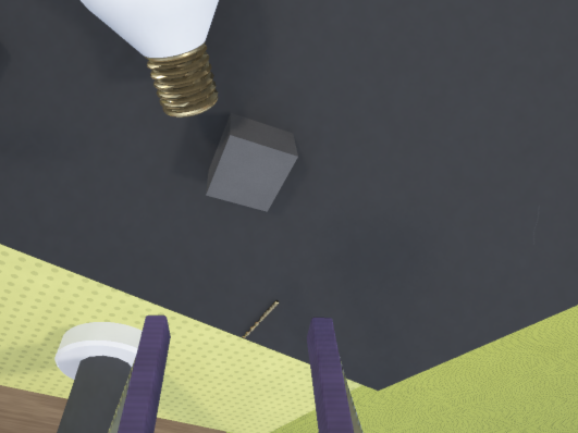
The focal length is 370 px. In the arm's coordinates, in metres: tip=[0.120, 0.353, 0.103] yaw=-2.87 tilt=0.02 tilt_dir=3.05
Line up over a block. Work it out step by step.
Block: at (250, 163)
Where the gripper would land: (239, 155)
Gap right in the picture ≈ 0.006 m
Gap up in the picture ≈ -0.006 m
Picture right, in the arm's axes = (cos(yaw), sin(yaw)) = (cos(-2.87), sin(-2.87)) = (-0.963, -0.268)
Picture up, in the arm's axes = (-sin(yaw), cos(yaw)) = (0.268, -0.963)
Move = gap right × picture right + gap up × picture up = 0.006 × (-0.963, -0.268) + (-0.006) × (0.268, -0.963) = (-0.007, 0.004) m
Target = tip + move = (0.120, 0.353) + (-0.007, 0.004) = (0.113, 0.357) m
Length of the move = √((-0.007)² + 0.004²) = 0.008 m
Already lined up (within 0.02 m)? 0.008 < 0.02, so yes
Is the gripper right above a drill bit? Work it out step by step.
Drill bit: at (262, 317)
Where the gripper would land: (239, 155)
Gap right in the picture ≈ 0.023 m
Gap up in the picture ≈ -0.184 m
Picture right, in the arm's axes = (cos(yaw), sin(yaw)) = (cos(-2.87), sin(-2.87)) = (-0.963, -0.268)
Picture up, in the arm's axes = (-sin(yaw), cos(yaw)) = (0.268, -0.963)
Move = gap right × picture right + gap up × picture up = 0.023 × (-0.963, -0.268) + (-0.184) × (0.268, -0.963) = (-0.071, 0.171) m
Target = tip + move = (0.120, 0.353) + (-0.071, 0.171) = (0.049, 0.524) m
Length of the move = √((-0.071)² + 0.171²) = 0.185 m
Lined up (within 0.02 m)? 0.185 ≥ 0.02, so no
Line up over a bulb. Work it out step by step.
Bulb: at (155, 1)
Where the gripper would land: (239, 155)
Gap right in the picture ≈ -0.027 m
Gap up in the picture ≈ 0.078 m
Picture right, in the arm's axes = (cos(yaw), sin(yaw)) = (cos(-2.87), sin(-2.87)) = (-0.963, -0.268)
Picture up, in the arm's axes = (-sin(yaw), cos(yaw)) = (0.268, -0.963)
Move = gap right × picture right + gap up × picture up = -0.027 × (-0.963, -0.268) + 0.078 × (0.268, -0.963) = (0.047, -0.068) m
Target = tip + move = (0.120, 0.353) + (0.047, -0.068) = (0.167, 0.285) m
Length of the move = √(0.047² + (-0.068)²) = 0.083 m
Already lined up (within 0.02 m)? 0.083 ≥ 0.02, so no
